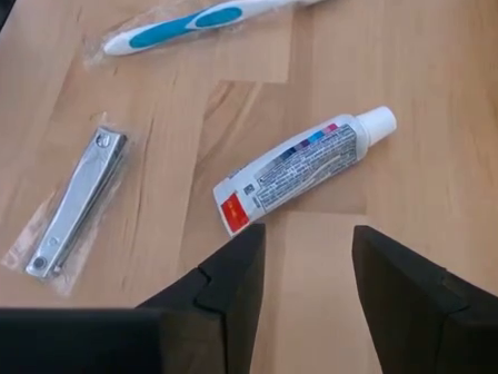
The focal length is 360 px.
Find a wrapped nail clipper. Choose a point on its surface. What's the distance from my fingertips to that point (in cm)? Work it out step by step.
Where the fingertips would meet: pixel (318, 237), depth ≈ 10.9 cm
Wrapped nail clipper: pixel (76, 200), depth ≈ 18.1 cm
Ahead = object depth - fingertip depth = 18.1 - 10.9 = 7.2 cm
Right of the fingertips ≈ -11.5 cm
Down from the fingertips ≈ -0.6 cm
Straight-line distance = √(ahead² + right² + down²) = √(7.2² + (-11.5)² + (-0.6)²) = 13.6 cm
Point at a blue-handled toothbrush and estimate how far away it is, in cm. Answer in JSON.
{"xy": [212, 18], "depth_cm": 22.7}
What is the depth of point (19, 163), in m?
0.202
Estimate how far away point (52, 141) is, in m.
0.206
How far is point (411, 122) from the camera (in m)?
0.203
